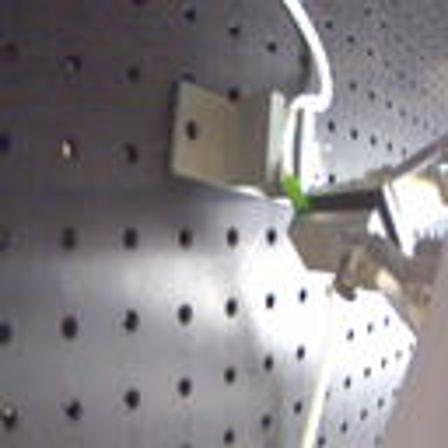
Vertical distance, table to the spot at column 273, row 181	0.029 m
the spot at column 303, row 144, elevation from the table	0.028 m
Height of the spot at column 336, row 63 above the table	0.000 m
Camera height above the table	0.132 m
